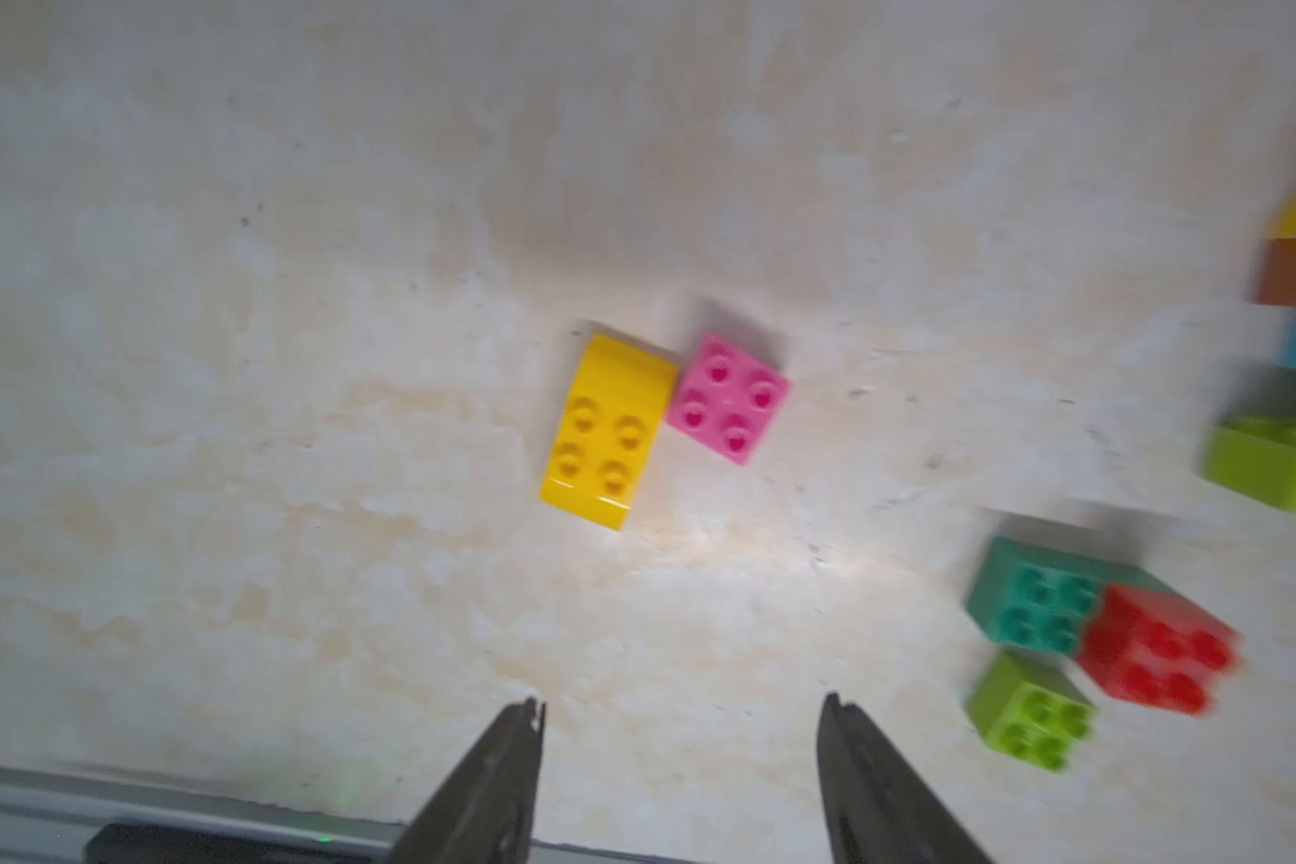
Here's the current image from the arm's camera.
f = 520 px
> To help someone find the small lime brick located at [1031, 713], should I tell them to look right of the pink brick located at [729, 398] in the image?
yes
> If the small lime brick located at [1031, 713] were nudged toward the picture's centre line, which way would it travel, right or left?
left
